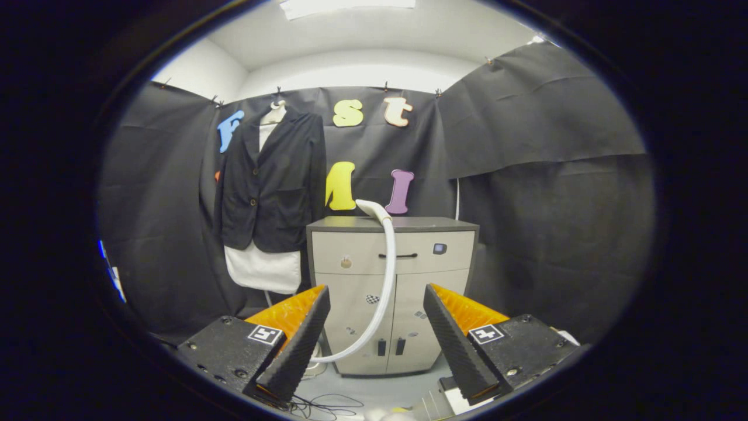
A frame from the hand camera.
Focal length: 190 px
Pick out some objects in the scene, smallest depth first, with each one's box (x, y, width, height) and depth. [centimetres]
1. beige cabinet: [307, 216, 170, 159]; 53.2 cm
2. white garment: [224, 124, 77, 170]; 53.8 cm
3. black blazer: [214, 106, 113, 147]; 56.1 cm
4. yellow foam letter: [325, 161, 31, 49]; 99.8 cm
5. yellow foam letter: [333, 99, 30, 28]; 101.6 cm
6. purple foam letter: [385, 170, 29, 44]; 112.7 cm

